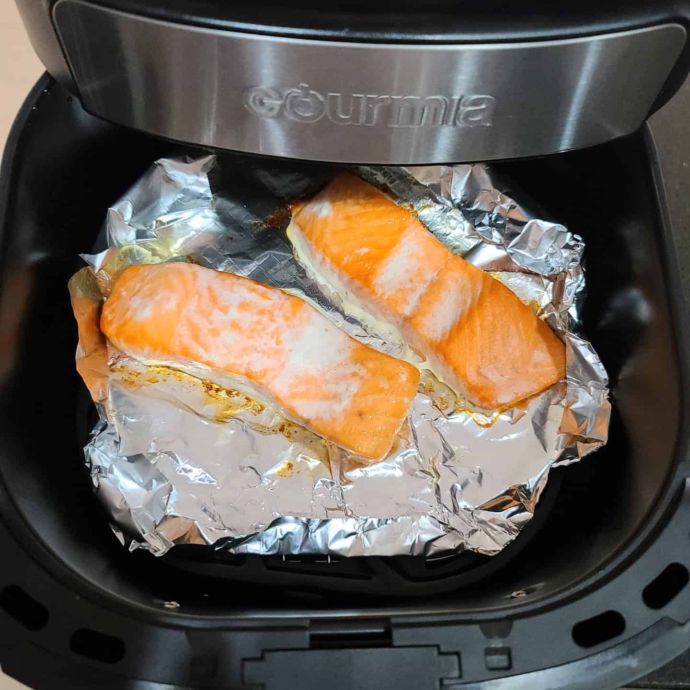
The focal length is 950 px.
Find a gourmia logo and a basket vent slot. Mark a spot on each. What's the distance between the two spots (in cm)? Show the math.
Gourmia logo: at (371, 107), depth ≈ 31.0 cm
Basket vent slot: at (97, 646), depth ≈ 32.3 cm
Difference in the image plane ≈ 20.2 cm
Depth difference = 32.3 - 31.0 = 1.3 cm
Distance = sqrt(difference in the image plane^2 + depth difference^2) = sqrt(20.2^2 + 1.3^2) = 20.2 cm
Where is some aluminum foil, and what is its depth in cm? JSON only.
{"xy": [285, 466], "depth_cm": 41.2}
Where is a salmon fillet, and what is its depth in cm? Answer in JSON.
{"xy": [261, 351], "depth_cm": 42.1}
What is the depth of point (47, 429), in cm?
38.4
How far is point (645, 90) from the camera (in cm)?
32.1
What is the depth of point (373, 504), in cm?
40.0
